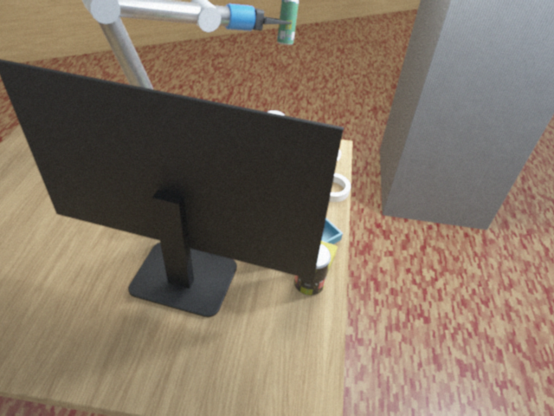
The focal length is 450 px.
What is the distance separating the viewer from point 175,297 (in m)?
1.002

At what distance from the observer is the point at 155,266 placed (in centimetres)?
106.1

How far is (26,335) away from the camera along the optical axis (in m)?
0.925

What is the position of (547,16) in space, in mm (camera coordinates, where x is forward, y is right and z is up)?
(1622, 978, 694)

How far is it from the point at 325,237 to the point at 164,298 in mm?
435

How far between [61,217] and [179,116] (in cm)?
62.8

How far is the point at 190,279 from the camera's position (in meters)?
1.007

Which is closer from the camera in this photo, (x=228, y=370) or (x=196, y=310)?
(x=228, y=370)

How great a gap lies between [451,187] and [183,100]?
5.974ft

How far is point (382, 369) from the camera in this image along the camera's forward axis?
178.3 cm

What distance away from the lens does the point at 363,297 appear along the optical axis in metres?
2.024

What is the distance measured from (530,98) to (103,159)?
5.692 feet

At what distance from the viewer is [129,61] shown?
1192 mm

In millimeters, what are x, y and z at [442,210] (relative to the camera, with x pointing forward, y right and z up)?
(2324, 861, -11)

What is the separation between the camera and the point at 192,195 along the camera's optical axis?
33.29 inches

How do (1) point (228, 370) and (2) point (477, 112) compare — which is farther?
(2) point (477, 112)

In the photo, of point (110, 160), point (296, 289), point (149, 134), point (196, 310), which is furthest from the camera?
point (296, 289)
